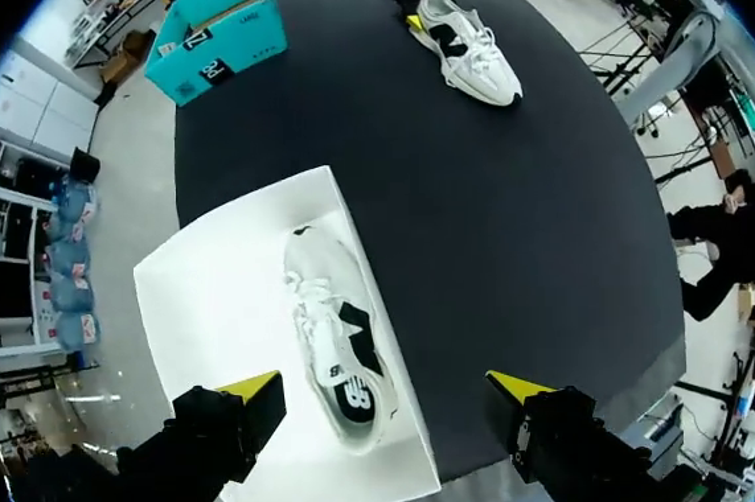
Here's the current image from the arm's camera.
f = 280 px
From the image, the width of the sneaker @ (x=324, y=280) is estimated at 8.7 centimetres.
Relative to the camera, the sneaker @ (x=324, y=280) sits at a depth of 32.4 centimetres.
